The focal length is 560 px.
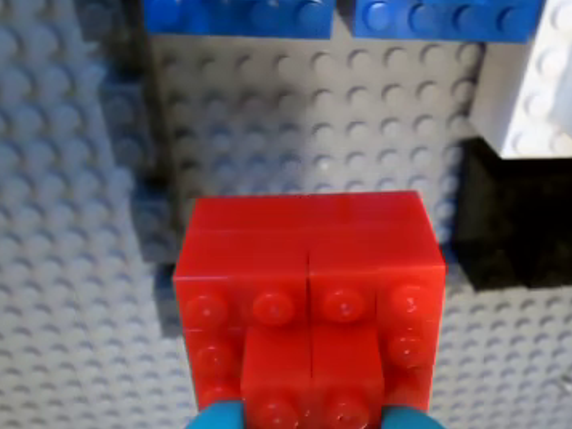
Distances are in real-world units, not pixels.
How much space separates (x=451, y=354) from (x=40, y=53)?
0.442ft

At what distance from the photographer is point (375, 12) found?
3.73 inches

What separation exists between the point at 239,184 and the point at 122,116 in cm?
3.7

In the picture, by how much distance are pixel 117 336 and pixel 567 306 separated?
130mm

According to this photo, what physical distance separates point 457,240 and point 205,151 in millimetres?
65

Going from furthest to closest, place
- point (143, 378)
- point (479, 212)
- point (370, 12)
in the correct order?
point (143, 378), point (479, 212), point (370, 12)

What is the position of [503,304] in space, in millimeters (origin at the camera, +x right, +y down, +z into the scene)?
(62, 26, 160)

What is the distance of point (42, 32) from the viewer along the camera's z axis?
0.365 ft

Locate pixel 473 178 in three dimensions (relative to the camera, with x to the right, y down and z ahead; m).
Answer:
(0.042, -0.008, 0.127)

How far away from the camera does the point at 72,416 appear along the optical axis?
169mm

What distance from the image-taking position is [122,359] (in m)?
0.158

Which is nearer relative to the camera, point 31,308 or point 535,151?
point 535,151

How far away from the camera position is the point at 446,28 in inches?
3.87

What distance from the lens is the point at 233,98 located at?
0.401ft

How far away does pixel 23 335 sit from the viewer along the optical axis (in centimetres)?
15.1

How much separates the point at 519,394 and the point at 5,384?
16.2cm

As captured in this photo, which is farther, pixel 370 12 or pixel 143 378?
pixel 143 378

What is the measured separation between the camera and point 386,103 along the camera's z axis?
124 mm

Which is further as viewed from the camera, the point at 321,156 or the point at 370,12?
the point at 321,156

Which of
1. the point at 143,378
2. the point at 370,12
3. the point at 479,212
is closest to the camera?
the point at 370,12

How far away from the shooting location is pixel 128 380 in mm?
163

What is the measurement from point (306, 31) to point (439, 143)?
0.049 meters

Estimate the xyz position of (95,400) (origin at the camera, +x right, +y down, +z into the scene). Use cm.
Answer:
(-5.8, 5.7, 16.6)
